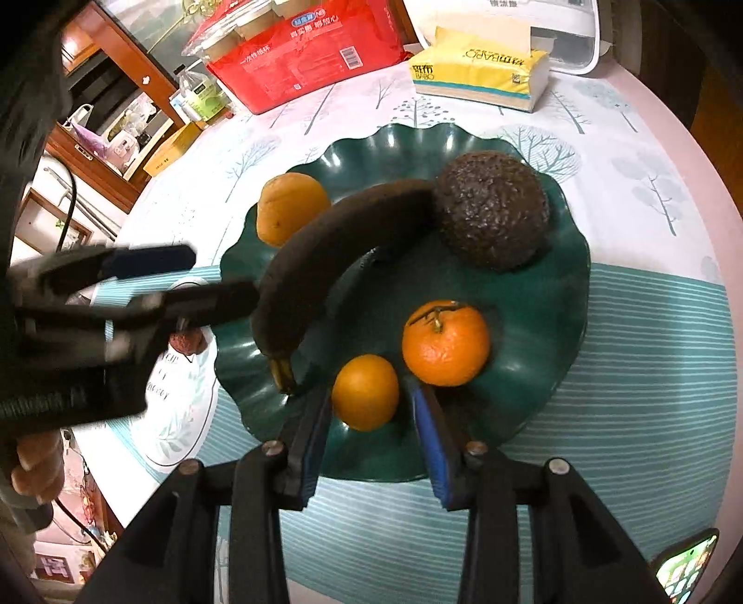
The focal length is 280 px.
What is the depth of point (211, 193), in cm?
30.9
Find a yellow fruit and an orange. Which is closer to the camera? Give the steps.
Yellow fruit: pixel (290, 202), depth ≈ 15.9 cm
Orange: pixel (445, 336), depth ≈ 11.0 cm
Comparison: 11.0 < 15.9
Closer: orange
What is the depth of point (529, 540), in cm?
9.3
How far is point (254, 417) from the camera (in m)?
0.14
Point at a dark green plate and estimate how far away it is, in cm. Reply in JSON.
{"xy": [535, 307], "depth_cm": 12.1}
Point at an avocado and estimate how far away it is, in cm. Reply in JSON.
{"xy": [491, 206], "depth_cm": 10.6}
